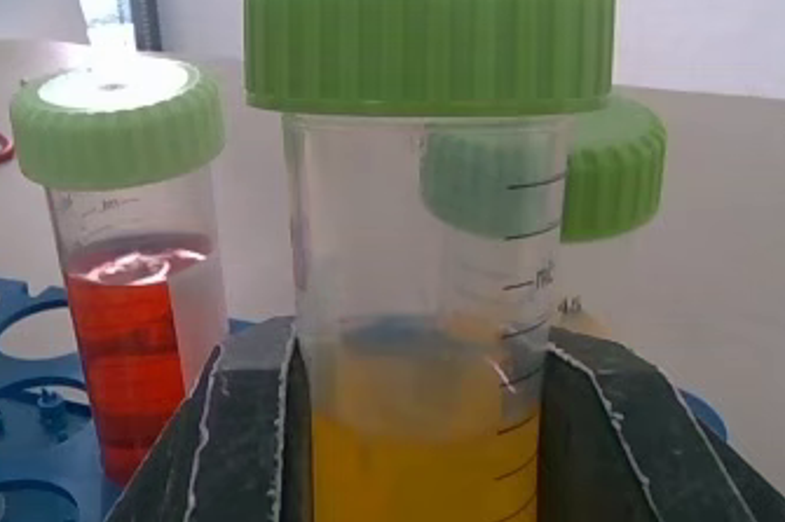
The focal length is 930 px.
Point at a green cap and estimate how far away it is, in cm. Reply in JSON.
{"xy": [387, 38], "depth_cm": 7.2}
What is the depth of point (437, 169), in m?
0.077
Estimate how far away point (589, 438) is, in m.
0.077
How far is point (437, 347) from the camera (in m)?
0.081
